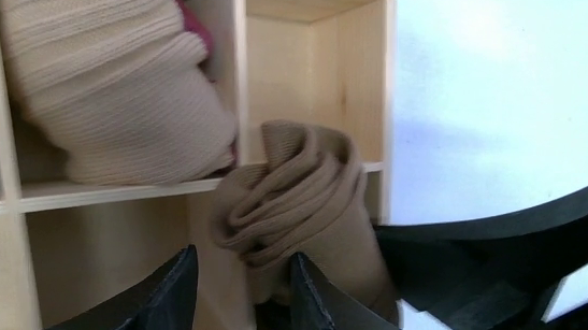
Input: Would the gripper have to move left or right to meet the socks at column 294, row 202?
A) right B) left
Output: A
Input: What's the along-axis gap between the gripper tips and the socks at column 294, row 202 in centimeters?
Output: 0.7 cm
